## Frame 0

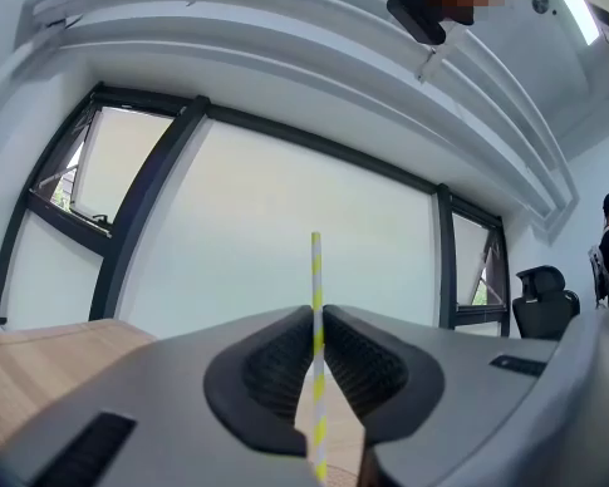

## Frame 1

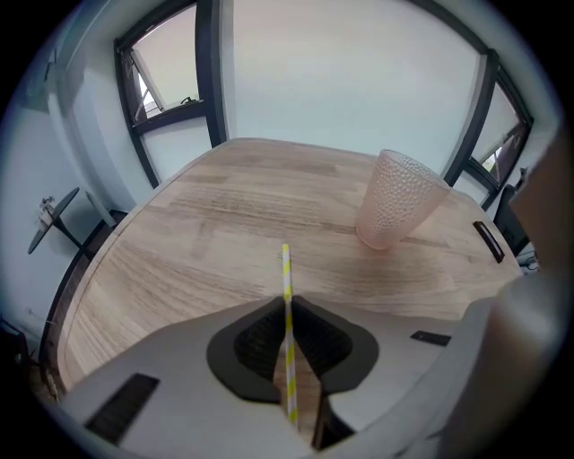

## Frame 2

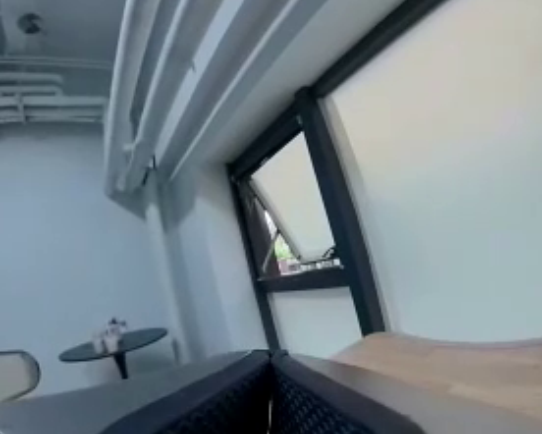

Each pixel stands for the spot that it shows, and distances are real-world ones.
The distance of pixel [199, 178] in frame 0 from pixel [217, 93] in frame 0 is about forty-six centimetres.
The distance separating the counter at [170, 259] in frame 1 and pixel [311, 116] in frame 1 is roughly eighty-three centimetres.
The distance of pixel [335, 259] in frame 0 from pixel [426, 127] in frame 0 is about eighty-eight centimetres.
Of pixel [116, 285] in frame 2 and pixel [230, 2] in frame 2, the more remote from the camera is pixel [116, 285] in frame 2.
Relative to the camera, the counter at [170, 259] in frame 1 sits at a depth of twelve centimetres.
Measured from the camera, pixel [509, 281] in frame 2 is seventy-four centimetres away.
